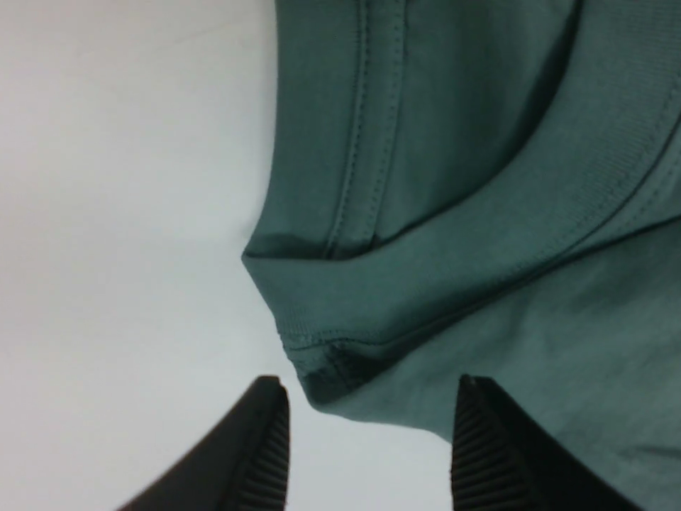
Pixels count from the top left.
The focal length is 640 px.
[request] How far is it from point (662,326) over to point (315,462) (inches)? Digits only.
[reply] 4.4
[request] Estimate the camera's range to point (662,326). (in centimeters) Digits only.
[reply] 14.9
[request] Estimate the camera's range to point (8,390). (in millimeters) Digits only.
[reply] 237
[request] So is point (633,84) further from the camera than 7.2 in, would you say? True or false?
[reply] False
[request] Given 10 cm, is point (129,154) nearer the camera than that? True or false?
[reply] False
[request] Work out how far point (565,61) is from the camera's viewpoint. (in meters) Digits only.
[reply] 0.133
